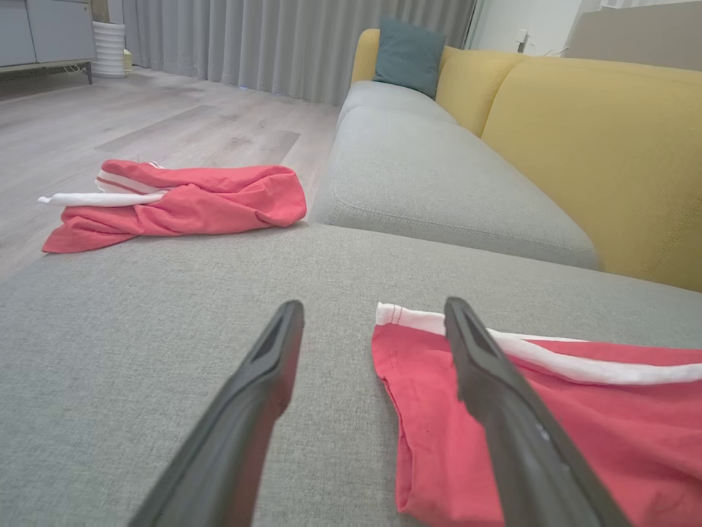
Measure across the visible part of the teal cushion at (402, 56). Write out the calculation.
Real span ≈ 43.2 cm
Edge pixels: (378, 52), (439, 63)
Span in the image = √((439 − 378)² + (63 − 52)²) = 62 px
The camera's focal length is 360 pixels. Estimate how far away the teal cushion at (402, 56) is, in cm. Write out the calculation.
Distance from the camera = focal length × real span ÷ span in the image = 360 × 43.2 ÷ 62 = 250.8 cm
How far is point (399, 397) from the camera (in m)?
0.21
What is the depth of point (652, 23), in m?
1.08
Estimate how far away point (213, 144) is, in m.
1.78
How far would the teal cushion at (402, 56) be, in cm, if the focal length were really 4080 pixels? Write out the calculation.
Distance from the camera = focal length × real span ÷ span in the image = 4080 × 43.2 ÷ 62 = 2842.8 cm
